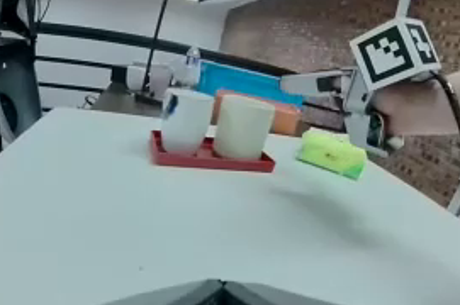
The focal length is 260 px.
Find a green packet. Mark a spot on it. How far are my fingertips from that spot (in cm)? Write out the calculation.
Where the fingertips would meet: pixel (235, 273), depth ≈ 11.0 cm
Green packet: pixel (333, 153), depth ≈ 49.3 cm
Ahead = object depth − fingertip depth = 49.3 − 11.0 = 38.3 cm
Right of the fingertips ≈ 22.6 cm
Down from the fingertips ≈ -5.9 cm
Straight-line distance = √(ahead² + right² + down²) = √(38.3² + 22.6² + (-5.9)²) = 44.9 cm
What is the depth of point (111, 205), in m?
0.248
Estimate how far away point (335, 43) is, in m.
2.762
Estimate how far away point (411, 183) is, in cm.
183.7
